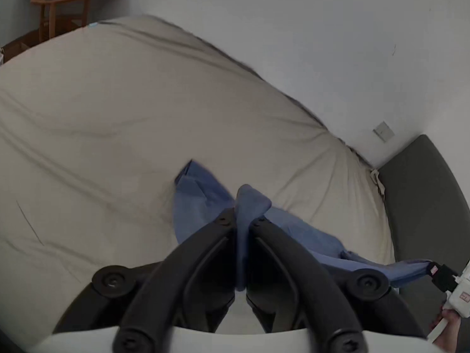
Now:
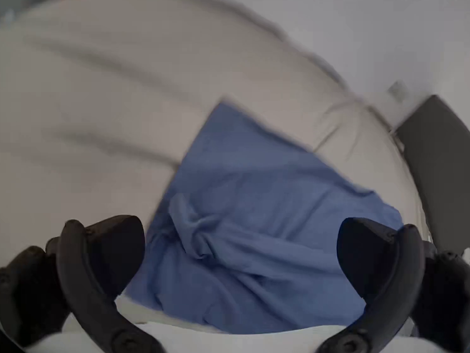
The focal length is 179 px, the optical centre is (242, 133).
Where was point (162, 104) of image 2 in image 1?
[101, 209]
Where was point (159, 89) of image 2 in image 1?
[98, 188]
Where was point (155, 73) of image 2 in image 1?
[96, 164]
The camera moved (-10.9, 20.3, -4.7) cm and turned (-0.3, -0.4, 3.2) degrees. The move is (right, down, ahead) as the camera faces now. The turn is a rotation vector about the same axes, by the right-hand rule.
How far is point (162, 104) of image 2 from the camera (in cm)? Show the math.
Same point in image 1: (101, 209)
Lens distortion: too large to triangulate
Depth by eye ≈ 29.0 cm
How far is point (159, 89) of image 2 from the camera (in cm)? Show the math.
Same point in image 1: (98, 188)
Lens distortion: too large to triangulate
Depth by eye ≈ 30.8 cm
